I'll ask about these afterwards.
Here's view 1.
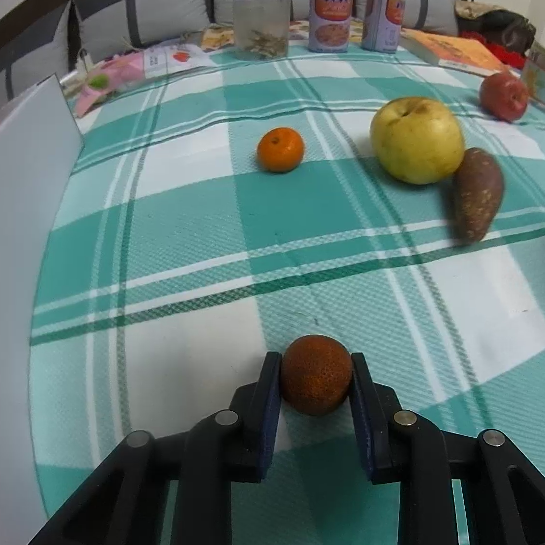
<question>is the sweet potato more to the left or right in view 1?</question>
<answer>right</answer>
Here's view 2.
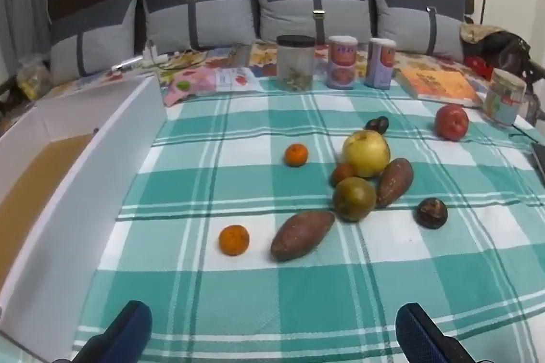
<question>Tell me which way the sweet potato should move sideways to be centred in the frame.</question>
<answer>left</answer>
